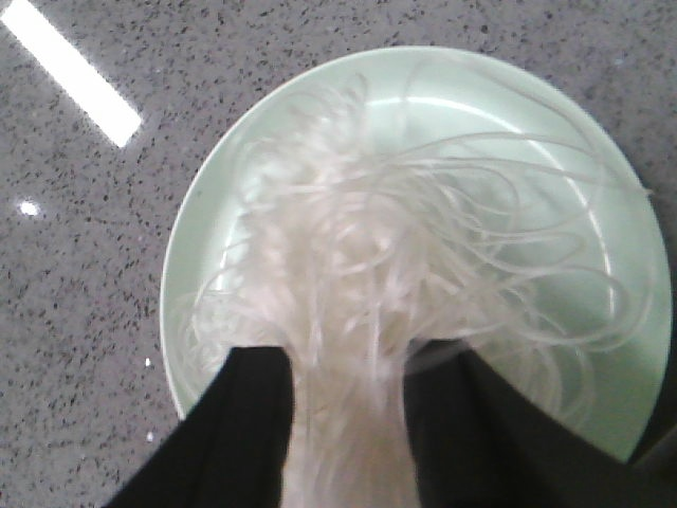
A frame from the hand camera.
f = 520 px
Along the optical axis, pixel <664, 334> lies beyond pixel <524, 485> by 9.5 cm.
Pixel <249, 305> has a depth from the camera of 18.6 cm.
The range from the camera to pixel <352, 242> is 17.3 cm.
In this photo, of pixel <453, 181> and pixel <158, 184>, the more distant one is pixel <158, 184>.
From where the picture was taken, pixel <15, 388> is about 25.1 cm away.
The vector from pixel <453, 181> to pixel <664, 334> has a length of 8.6 cm.
